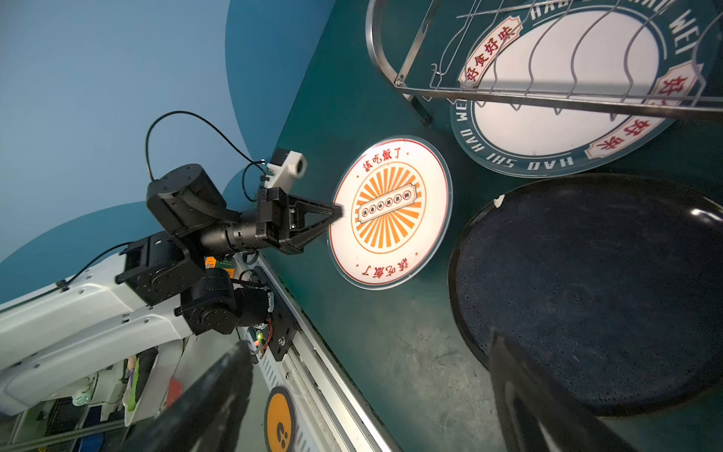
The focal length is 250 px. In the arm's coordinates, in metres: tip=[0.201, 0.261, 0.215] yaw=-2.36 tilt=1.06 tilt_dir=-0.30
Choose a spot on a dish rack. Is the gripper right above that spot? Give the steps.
Dish rack: at (601, 104)
Where the gripper would land: (501, 335)
Error right in the picture ≈ 0.107 m
Error up in the picture ≈ 0.132 m
Picture right, in the arm's axes = (cos(yaw), sin(yaw)) = (cos(-2.36), sin(-2.36)) = (-0.710, -0.704)
Picture up, in the arm's axes = (-sin(yaw), cos(yaw)) = (0.704, -0.710)
Move = error right × picture right + error up × picture up = 0.107 × (-0.710, -0.704) + 0.132 × (0.704, -0.710) = (0.017, -0.169) m
Goal = tip + move = (0.201, 0.261) + (0.017, -0.169) = (0.218, 0.092) m
Distance to move = √(0.017² + (-0.169)²) = 0.170 m
Lined up (within 0.02 m)? 0.170 ≥ 0.02, so no
